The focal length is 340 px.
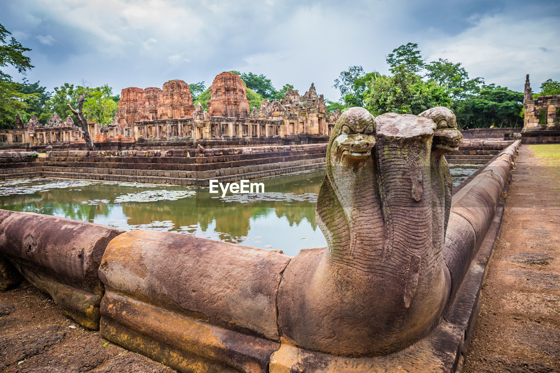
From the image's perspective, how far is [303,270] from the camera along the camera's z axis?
4.89ft

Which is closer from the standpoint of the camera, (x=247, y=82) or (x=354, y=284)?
(x=354, y=284)

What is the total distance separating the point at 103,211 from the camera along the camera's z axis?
22.9 ft

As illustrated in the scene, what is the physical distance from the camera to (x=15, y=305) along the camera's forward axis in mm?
2438

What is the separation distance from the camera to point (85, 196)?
916 cm

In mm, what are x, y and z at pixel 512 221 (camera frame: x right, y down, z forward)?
(2840, 422, 4191)

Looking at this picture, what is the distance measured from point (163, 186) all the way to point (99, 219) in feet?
14.2

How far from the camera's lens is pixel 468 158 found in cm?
1622

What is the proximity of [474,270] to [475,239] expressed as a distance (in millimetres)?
241

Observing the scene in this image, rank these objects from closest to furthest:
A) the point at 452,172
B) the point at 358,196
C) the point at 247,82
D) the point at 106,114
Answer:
1. the point at 358,196
2. the point at 452,172
3. the point at 106,114
4. the point at 247,82

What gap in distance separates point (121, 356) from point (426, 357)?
1500 millimetres

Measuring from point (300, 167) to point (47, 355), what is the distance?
13404 mm

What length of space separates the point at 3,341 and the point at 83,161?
14171 mm

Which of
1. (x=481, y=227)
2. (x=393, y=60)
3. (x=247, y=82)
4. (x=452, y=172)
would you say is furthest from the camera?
(x=247, y=82)

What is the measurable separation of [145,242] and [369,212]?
1.30 m

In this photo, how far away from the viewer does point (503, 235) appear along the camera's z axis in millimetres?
3641

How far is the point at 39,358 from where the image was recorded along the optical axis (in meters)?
1.77

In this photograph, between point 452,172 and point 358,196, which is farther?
point 452,172

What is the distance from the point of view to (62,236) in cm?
223

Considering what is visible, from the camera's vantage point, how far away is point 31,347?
1.85 m

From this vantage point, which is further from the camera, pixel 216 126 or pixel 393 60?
pixel 393 60

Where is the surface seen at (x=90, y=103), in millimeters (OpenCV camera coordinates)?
(-21673, -9521, 39312)

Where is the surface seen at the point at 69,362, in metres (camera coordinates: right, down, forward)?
(-1.06, 0.89, 1.74)
